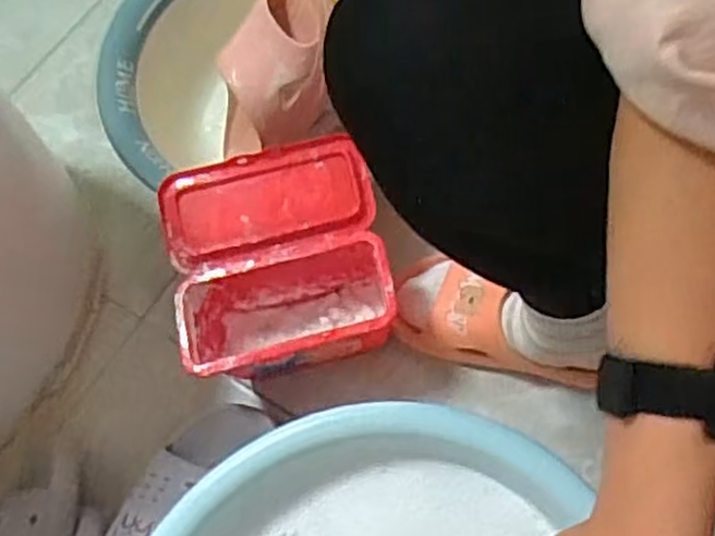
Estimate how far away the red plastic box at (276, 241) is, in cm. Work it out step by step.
Edges: (174, 299), (387, 254)
Actual size ≈ 20.2 cm
Size in pixels = √((387 − 174)² + (299 − 254)²) = 218 px
Focal length ≈ 780 px
Distance = focal length × actual size / size in pixels = 780 × 20.2 / 218 = 72.3 cm
